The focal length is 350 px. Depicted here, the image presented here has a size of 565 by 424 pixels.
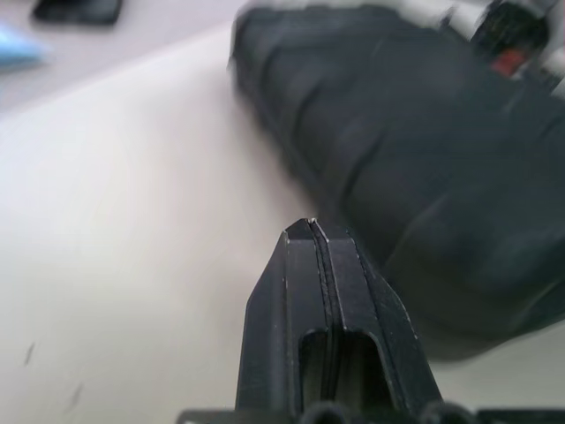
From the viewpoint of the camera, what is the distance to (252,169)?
0.211 m

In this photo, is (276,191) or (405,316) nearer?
(405,316)

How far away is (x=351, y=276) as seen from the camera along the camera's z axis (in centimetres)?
6.7

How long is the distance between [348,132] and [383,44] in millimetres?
93

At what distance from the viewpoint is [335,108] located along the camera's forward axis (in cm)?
15.2

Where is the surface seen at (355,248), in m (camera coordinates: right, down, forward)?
(0.015, 0.007, 0.073)

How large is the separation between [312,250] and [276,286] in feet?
0.036

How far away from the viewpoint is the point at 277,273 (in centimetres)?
6.9

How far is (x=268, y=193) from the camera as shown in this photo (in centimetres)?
19.8

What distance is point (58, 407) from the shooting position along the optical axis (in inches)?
4.40

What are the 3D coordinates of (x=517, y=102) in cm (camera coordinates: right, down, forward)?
(11.7, -5.6, 17.2)

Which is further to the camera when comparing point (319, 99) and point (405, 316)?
point (319, 99)

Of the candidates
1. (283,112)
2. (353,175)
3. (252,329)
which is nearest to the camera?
(252,329)

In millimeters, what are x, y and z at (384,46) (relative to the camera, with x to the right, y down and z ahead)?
(58, -97, 198)

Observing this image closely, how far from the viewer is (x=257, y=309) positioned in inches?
2.46

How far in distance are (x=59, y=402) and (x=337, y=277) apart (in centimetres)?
10.8

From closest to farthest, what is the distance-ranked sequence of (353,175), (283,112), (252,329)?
(252,329), (353,175), (283,112)

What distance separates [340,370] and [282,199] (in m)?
0.139

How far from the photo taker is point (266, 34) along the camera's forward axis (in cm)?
19.3

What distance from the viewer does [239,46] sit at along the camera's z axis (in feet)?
0.667

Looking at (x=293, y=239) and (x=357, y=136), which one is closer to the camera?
(x=293, y=239)

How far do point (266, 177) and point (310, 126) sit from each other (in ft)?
0.197
